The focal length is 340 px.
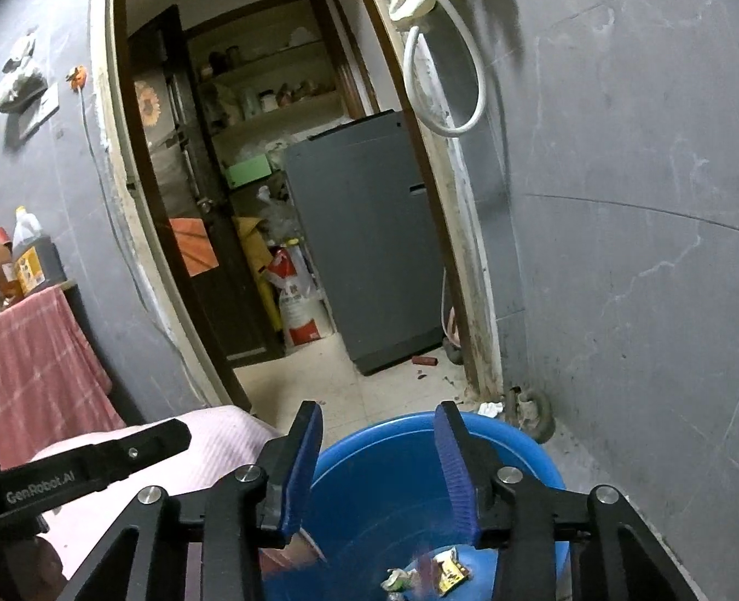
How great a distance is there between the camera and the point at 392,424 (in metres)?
0.35

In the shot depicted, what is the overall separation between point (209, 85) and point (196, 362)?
1717mm

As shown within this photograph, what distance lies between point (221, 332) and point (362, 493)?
142.0 cm

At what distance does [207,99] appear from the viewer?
5.070ft

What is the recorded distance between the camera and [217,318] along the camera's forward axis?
1.54m

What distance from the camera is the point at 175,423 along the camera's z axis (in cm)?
14.9

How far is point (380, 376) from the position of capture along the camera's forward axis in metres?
1.21

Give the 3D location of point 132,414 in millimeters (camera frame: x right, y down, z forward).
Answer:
(-653, 299, 714)

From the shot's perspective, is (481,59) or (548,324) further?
(548,324)

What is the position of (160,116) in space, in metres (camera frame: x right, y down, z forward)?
(-0.988, -0.891, 1.198)

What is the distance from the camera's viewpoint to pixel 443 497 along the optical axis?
36.6cm

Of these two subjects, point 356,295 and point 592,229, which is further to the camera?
point 356,295

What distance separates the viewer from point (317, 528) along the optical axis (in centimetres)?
29.5

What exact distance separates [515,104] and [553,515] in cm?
68.8

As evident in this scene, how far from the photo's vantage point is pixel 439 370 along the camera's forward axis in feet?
3.71

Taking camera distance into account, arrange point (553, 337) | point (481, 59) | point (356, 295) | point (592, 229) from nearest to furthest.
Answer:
point (592, 229) → point (481, 59) → point (553, 337) → point (356, 295)

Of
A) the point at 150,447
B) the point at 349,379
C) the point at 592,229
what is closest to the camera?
the point at 150,447

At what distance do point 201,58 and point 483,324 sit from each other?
216.6 cm

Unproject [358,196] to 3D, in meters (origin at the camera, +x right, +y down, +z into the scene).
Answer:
(-0.034, -0.330, 1.034)

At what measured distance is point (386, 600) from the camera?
0.33 meters

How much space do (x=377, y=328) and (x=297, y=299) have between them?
607mm

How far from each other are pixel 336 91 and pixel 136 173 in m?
1.45
